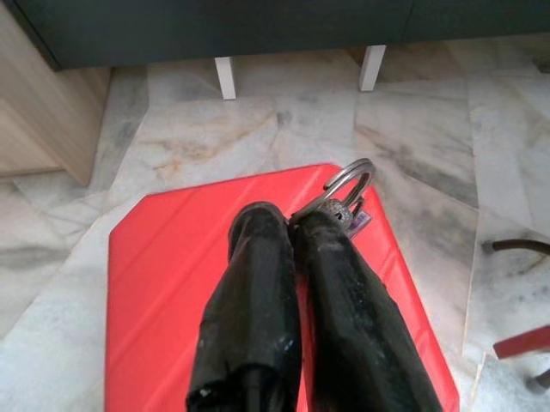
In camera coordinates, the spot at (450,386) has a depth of 0.26 metres.
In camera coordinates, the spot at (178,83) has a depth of 1.05 metres.
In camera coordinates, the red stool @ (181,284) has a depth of 0.30 metres.
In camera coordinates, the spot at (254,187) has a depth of 0.35 metres.
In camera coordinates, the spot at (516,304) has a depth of 0.71 metres.
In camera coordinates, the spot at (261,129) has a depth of 0.96 metres.
